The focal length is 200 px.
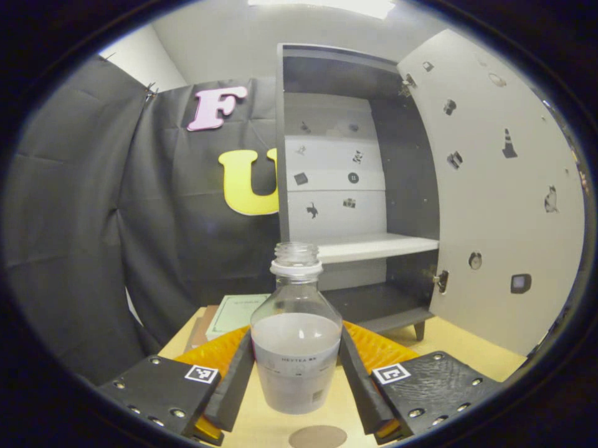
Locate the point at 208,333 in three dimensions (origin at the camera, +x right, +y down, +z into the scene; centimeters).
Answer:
(-22.8, 31.5, 39.5)

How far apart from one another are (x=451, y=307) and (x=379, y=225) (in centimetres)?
41.3

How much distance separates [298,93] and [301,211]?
1.784 feet

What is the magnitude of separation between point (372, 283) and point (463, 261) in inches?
15.60

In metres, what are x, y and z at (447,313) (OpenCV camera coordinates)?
(0.364, 0.244, 0.335)

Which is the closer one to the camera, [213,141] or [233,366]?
[233,366]

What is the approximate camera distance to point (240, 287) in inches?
30.10

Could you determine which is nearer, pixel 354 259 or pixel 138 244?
pixel 354 259

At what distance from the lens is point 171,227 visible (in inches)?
28.14

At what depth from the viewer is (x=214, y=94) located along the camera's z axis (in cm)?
78.9

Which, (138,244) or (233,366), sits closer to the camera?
(233,366)

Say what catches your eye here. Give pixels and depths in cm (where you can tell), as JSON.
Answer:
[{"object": "dark cabinet", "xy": [344, 180], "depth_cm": 65.3}, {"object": "white shelf", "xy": [375, 247], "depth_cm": 41.6}, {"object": "greenish booklet", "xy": [235, 311], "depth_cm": 53.2}, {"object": "pale wooden desk", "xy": [458, 348]}, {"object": "round brown coaster", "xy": [318, 436]}, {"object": "bottle", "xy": [295, 330], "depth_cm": 9.7}]

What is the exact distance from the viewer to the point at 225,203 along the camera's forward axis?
2.509 ft

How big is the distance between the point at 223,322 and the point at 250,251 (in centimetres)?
36.7

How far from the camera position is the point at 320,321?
0.102m

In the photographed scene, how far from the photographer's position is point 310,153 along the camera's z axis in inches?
25.30

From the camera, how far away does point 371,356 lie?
8.1cm

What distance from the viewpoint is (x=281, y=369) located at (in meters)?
0.091
